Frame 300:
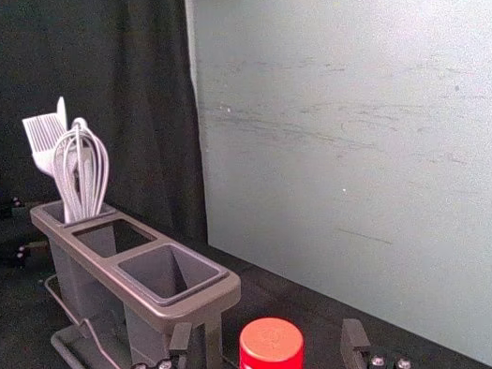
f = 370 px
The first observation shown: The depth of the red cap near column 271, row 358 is 15 cm.
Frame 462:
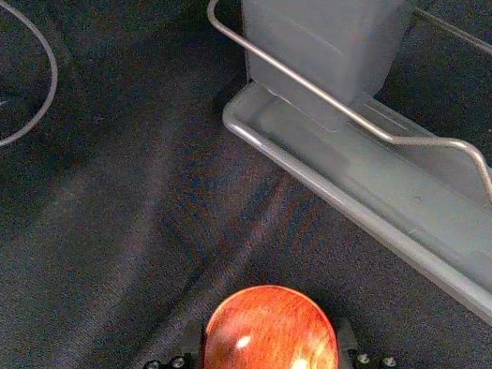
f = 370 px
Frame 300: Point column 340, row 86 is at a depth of 71 cm.
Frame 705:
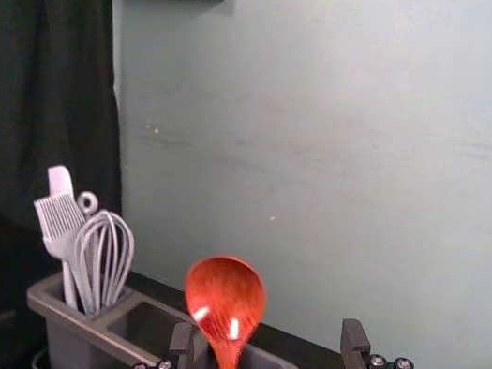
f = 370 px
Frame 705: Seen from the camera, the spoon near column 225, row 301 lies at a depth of 28 cm.
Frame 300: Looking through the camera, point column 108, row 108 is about 90 cm away.
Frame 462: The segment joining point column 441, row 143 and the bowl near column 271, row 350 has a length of 11 cm.
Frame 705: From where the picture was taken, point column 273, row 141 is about 78 cm away.
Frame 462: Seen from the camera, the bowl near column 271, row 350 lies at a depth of 17 cm.
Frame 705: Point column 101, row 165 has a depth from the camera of 91 cm.
